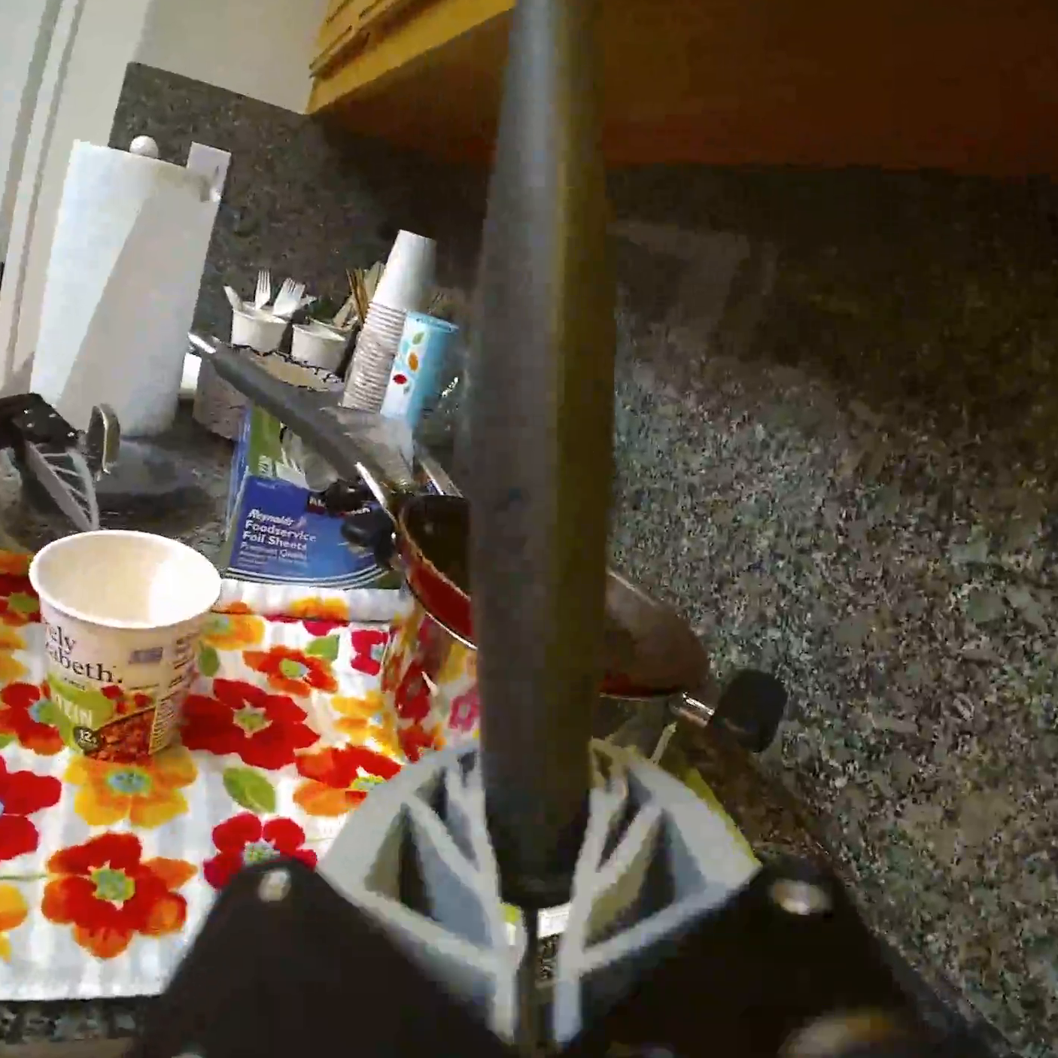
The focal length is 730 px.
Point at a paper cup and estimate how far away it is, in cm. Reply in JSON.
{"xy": [113, 627], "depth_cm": 31.6}
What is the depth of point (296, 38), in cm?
121.0
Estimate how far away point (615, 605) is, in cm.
51.3
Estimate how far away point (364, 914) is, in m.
0.07
